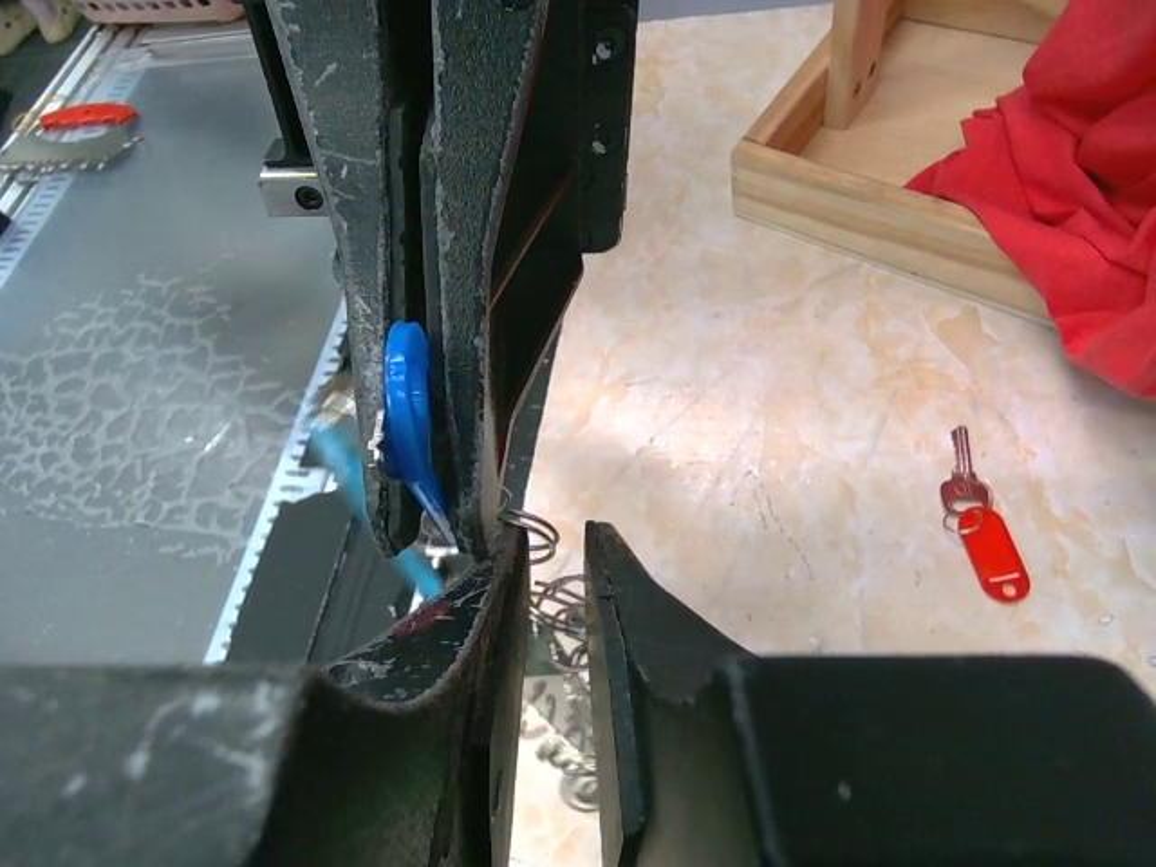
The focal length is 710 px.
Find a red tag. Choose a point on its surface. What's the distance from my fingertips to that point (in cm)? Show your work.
Where the fingertips would meet: at (559, 535), depth ≈ 14.9 cm
Red tag: at (1001, 573), depth ≈ 34.0 cm
Forward = object depth - fingertip depth = 34.0 - 14.9 = 19.1 cm
Right of the fingertips ≈ 20.9 cm
Down from the fingertips ≈ 4.5 cm
Total distance = sqrt(forward^2 + right^2 + down^2) = sqrt(19.1^2 + 20.9^2 + 4.5^2) = 28.7 cm
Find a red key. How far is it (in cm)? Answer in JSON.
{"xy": [94, 112], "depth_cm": 69.3}
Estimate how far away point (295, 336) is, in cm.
50.6
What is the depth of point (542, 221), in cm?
13.0
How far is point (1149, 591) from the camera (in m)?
0.32
